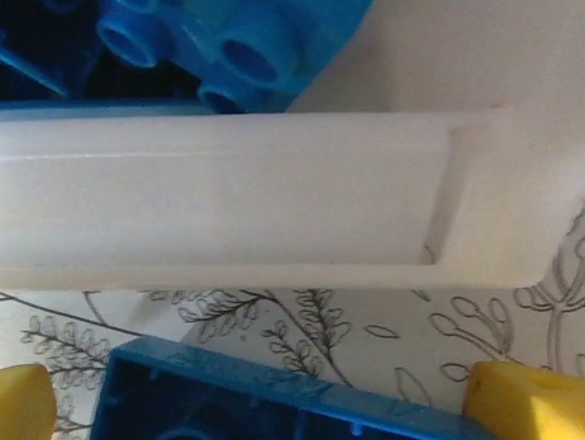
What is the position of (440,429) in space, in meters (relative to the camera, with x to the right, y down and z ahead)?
(0.023, 0.032, 0.079)

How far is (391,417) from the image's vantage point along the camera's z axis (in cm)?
7.9

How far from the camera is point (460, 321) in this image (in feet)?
0.33

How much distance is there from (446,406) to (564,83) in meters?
0.07

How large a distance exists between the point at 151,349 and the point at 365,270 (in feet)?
0.13

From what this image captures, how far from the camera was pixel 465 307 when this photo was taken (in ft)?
0.33

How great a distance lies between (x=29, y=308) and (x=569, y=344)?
4.24 inches

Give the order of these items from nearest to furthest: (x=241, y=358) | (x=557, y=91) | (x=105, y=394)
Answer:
(x=557, y=91)
(x=105, y=394)
(x=241, y=358)

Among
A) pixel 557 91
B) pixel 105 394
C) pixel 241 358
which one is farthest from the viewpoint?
pixel 241 358

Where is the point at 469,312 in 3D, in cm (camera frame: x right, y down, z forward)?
(3.4, 1.8, 10.0)

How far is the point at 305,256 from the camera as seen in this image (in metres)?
0.07

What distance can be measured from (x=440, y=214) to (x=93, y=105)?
0.175 feet

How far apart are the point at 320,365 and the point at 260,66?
63mm

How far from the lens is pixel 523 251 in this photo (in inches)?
2.52

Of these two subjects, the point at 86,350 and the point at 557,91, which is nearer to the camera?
the point at 557,91

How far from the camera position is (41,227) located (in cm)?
6.2

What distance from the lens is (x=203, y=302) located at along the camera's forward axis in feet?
0.33

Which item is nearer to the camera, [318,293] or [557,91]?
[557,91]

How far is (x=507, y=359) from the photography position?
9.9cm

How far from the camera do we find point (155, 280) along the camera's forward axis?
0.224 ft

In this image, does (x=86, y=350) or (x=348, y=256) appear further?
(x=86, y=350)

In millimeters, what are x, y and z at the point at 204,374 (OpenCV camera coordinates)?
(-14, 24, 77)
